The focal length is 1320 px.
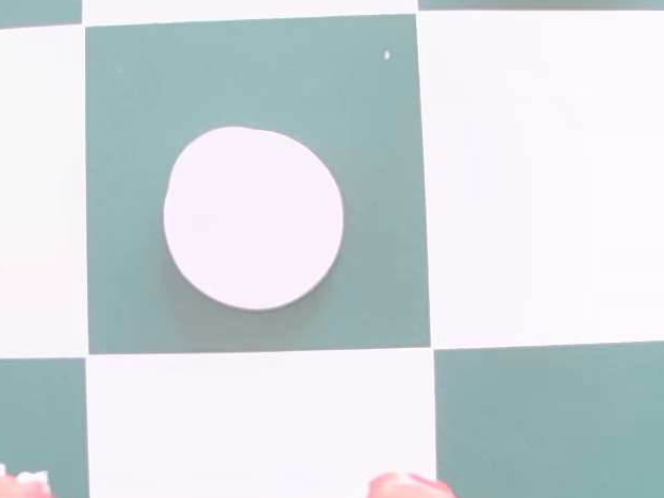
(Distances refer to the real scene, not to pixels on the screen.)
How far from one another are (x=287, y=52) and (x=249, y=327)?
0.03 m

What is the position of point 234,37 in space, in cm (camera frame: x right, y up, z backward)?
(-1.1, 2.4, -14.5)

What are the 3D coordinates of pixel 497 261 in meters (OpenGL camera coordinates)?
(0.018, -0.001, -0.143)

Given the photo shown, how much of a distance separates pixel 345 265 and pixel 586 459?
0.03 meters

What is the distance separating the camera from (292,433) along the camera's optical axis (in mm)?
141

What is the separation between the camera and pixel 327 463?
14.1 cm

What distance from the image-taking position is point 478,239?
0.469 feet

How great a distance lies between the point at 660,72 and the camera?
145 millimetres

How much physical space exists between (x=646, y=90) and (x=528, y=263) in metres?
0.02

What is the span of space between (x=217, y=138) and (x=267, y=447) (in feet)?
0.11

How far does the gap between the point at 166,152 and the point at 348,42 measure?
0.078ft

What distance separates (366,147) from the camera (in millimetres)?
144

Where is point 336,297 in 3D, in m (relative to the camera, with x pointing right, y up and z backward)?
(0.001, -0.005, -0.143)

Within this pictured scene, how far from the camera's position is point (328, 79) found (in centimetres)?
14.5

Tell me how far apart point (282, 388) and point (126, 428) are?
1.8 cm

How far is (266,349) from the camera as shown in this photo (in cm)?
14.2

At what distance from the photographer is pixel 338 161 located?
14.4 centimetres

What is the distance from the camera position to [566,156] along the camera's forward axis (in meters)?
0.14
